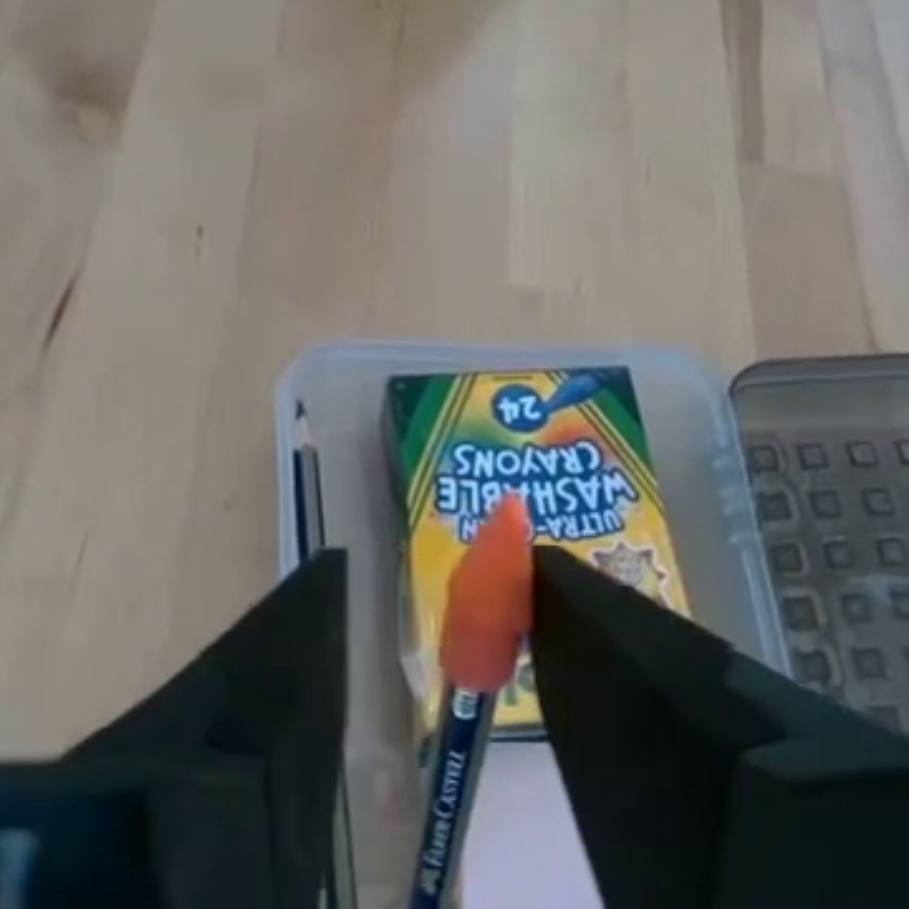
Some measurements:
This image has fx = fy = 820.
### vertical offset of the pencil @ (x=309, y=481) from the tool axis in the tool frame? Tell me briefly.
The gripper should go 4.0 cm down.

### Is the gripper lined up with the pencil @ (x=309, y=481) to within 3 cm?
No

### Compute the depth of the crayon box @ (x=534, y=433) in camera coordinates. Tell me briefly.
22.9 cm or so.

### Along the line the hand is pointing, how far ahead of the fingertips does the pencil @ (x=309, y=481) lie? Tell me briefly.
13.5 cm or so.

